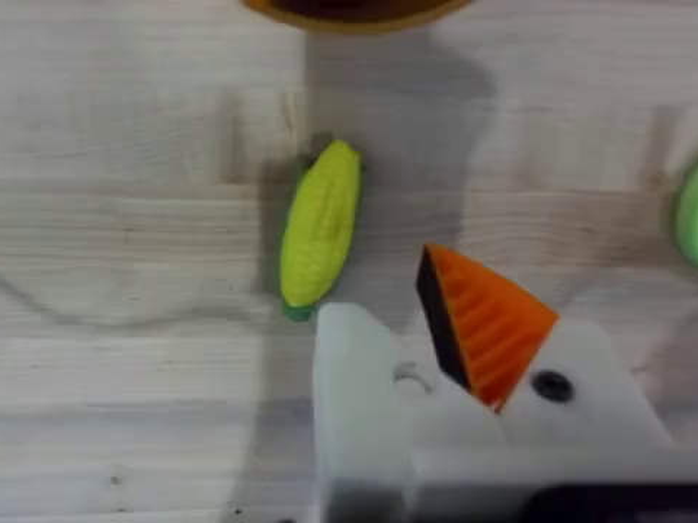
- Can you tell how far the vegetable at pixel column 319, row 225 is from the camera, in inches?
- 10.2 inches
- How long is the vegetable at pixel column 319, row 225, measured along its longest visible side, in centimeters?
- 9.6 centimeters
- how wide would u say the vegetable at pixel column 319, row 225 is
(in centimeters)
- 3.3 centimeters
